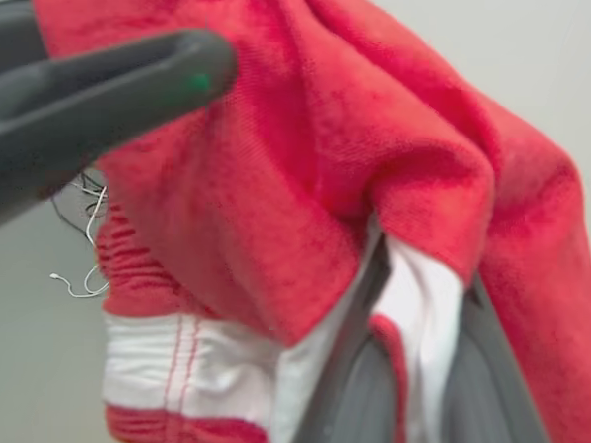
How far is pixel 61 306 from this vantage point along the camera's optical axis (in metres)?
1.193

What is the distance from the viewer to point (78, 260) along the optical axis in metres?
1.366

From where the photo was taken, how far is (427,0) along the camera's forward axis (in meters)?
0.548

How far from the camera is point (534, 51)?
1.592ft

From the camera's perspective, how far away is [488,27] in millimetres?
510

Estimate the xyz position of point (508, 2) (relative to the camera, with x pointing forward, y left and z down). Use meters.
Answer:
(0.485, -0.225, -0.239)

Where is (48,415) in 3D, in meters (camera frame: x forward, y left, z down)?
(0.900, 0.386, 0.311)

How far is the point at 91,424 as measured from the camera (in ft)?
2.817

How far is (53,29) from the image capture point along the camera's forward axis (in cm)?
10.2

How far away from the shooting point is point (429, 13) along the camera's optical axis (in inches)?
21.74

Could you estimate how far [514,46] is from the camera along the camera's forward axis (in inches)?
19.65

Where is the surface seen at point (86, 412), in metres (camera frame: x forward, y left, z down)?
(0.887, 0.325, 0.305)
